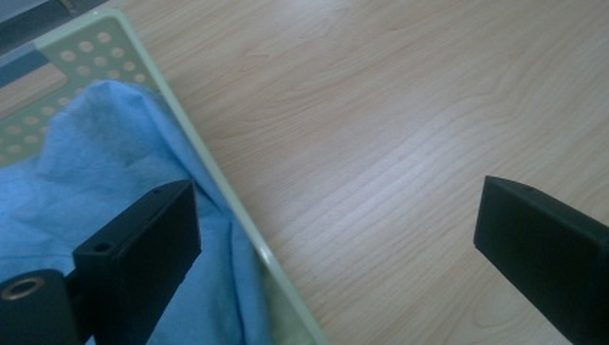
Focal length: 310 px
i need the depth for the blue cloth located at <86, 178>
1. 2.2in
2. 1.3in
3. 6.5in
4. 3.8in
3
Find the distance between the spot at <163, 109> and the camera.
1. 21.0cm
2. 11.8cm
1
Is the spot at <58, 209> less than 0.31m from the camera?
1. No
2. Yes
2
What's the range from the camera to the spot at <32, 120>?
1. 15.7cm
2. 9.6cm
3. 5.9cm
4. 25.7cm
4
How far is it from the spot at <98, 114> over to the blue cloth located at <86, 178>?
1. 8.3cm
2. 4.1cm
2
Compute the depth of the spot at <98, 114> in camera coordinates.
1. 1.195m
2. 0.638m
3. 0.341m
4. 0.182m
4
